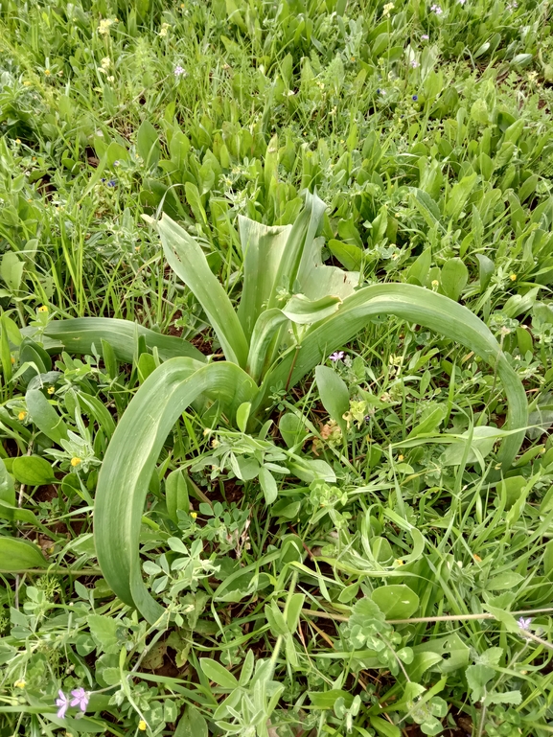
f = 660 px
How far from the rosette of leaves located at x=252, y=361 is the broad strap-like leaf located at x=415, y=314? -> 0.161 m
